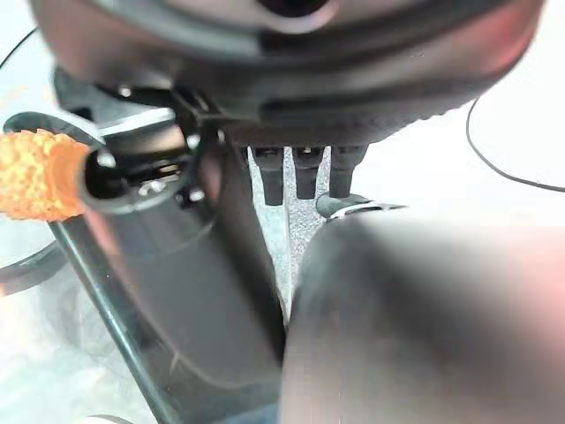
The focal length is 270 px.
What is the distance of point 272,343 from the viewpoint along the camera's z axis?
0.075 m

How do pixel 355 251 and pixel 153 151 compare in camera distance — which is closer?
pixel 153 151

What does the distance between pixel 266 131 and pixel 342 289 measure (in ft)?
0.153

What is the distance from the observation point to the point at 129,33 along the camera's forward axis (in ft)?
0.120

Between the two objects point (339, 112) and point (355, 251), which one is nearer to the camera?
point (339, 112)

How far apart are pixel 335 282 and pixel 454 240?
35 millimetres

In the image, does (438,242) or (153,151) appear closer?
(153,151)

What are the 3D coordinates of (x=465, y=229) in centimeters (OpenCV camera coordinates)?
(5.4, 0.3, 7.8)

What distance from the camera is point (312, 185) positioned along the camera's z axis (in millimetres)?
162

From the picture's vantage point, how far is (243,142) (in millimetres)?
74

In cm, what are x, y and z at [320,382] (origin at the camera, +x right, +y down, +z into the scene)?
(0.9, 3.6, 5.9)

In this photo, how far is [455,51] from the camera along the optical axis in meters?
0.043

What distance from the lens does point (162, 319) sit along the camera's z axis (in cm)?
6.2

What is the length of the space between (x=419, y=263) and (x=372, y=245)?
1.6cm

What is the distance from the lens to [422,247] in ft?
0.251

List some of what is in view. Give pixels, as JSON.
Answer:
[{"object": "orange pineapple", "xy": [37, 177]}]

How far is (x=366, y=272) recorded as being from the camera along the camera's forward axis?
0.244ft
